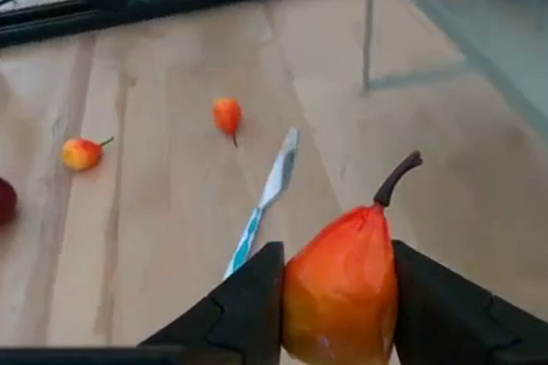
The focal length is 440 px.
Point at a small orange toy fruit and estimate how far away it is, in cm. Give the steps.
Pixel: (81, 150)
Edge pixels: (61, 155), (101, 154)
Span in the image = sqrt((101 - 61)**2 + (155 - 154)**2) = 40 px
Actual span ~ 3.6 cm
Distance = focal length * actual span / span in the image = 440 * 3.6 / 40 = 39.6 cm
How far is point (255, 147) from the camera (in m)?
0.426
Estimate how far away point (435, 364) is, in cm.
7.3
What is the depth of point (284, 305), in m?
0.094
